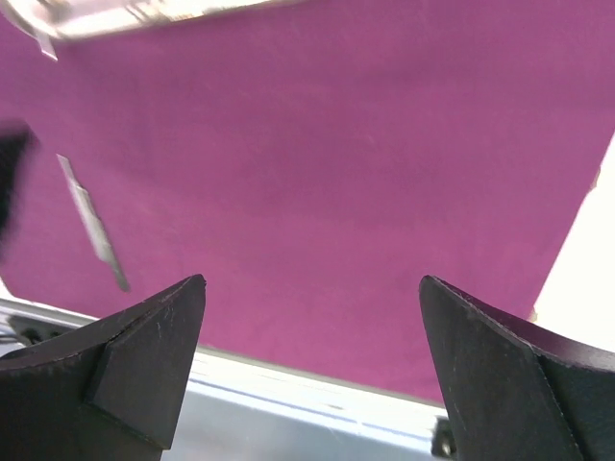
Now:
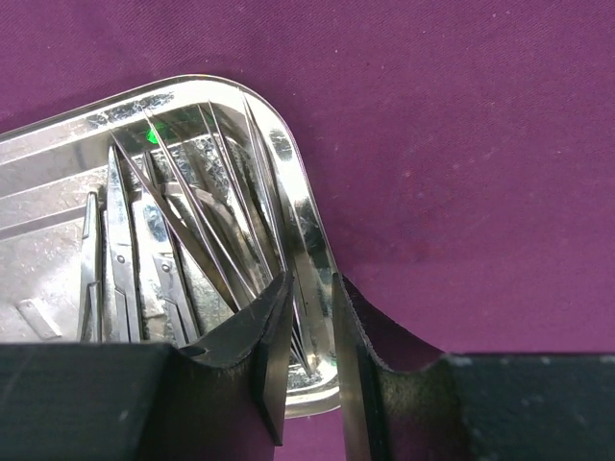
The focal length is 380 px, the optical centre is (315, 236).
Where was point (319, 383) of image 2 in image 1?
out of view
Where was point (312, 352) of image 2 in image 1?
out of view
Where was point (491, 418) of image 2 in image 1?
on the gripper
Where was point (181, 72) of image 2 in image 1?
out of view
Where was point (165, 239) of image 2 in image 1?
out of view
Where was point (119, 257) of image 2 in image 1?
out of view
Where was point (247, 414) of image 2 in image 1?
on the gripper
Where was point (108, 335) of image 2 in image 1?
out of view
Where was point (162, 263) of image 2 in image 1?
out of view
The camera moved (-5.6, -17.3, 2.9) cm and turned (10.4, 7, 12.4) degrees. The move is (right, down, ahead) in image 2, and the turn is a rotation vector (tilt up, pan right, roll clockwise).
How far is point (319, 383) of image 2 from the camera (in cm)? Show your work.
Same point in image 1: out of view, so can't triangulate
Depth ≈ 18.5 cm
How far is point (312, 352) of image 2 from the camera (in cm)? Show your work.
Same point in image 1: out of view, so can't triangulate
Depth ≈ 18.0 cm
